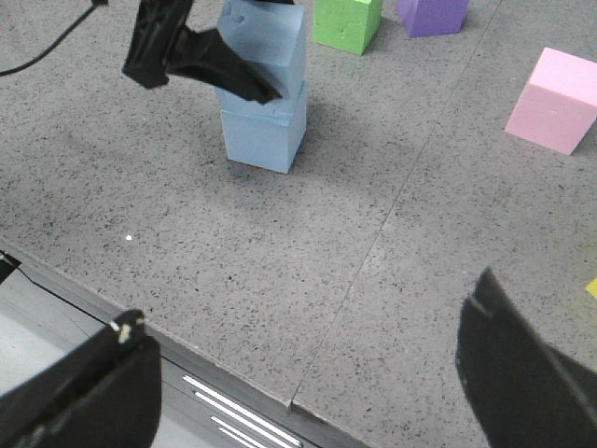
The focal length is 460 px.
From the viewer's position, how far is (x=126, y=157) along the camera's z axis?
42.4cm

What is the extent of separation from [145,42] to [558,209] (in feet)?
1.155

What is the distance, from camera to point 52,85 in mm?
476

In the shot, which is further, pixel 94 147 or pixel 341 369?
pixel 94 147

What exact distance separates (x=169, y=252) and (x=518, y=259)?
0.279 metres

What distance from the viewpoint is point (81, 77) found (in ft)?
1.589

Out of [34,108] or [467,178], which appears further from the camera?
[34,108]

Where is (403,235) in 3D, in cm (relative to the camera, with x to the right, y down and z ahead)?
(8.9, 1.9, 38.0)

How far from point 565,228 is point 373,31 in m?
0.290

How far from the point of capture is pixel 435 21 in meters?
0.520

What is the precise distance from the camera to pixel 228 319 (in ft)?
1.105

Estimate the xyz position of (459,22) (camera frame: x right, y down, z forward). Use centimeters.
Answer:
(18.6, -21.7, 52.8)

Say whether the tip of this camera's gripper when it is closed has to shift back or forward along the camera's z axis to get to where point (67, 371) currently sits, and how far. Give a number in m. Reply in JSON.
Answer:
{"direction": "back", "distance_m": 0.032}

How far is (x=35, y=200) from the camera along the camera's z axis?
0.395 m

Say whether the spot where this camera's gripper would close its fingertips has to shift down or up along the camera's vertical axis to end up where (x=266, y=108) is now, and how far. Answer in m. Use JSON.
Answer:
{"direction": "up", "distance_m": 0.115}

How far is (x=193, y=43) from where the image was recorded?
0.948 ft

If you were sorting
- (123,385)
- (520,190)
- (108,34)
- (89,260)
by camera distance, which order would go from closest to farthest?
(123,385) < (89,260) < (520,190) < (108,34)

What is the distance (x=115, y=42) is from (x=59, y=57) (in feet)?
0.199

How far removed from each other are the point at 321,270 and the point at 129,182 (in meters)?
0.188

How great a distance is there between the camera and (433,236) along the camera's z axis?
38.0cm

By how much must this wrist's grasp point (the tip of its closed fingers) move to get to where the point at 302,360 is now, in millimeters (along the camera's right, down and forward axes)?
(2, 71, 204)

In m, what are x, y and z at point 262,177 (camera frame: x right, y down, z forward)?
(-0.030, -0.032, 0.413)

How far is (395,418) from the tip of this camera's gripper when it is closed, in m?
0.220

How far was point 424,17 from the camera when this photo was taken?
0.512 metres

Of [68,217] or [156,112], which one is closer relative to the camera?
[68,217]

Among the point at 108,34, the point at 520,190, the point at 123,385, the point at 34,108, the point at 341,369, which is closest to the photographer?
the point at 123,385

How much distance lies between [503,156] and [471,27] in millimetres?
202
